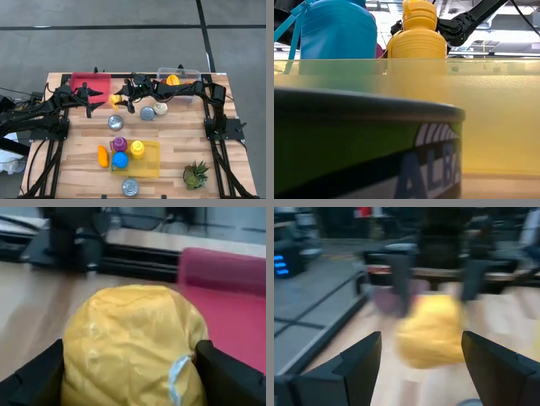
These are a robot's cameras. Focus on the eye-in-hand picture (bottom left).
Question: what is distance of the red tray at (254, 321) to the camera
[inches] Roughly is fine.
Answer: Depth: 16 in.

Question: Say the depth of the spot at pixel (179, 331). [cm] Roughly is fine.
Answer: 9 cm or so.

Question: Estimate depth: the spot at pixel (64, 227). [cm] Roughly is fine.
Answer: The depth is 41 cm.

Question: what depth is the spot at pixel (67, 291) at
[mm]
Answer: 411 mm or so.

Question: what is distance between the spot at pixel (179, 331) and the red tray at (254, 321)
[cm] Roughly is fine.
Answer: Best guess: 36 cm.

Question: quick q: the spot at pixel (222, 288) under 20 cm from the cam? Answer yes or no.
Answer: no

